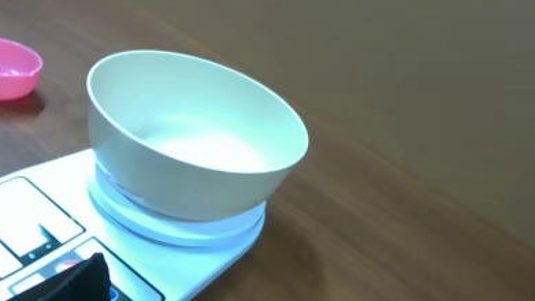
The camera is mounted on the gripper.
What advance is still needed to bring the fingertips level with the bowl located at (200,137), in centimeters? Reply in plain English. That'd be 28.4 cm.
To center the gripper on the scale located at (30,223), go left or right? Reply in plain English. The scale? left.
For alignment with the bowl located at (200,137), what lateral step should the arm take, in centimeters? Reply in plain English. 11.4 cm to the left to line up with the bowl located at (200,137).
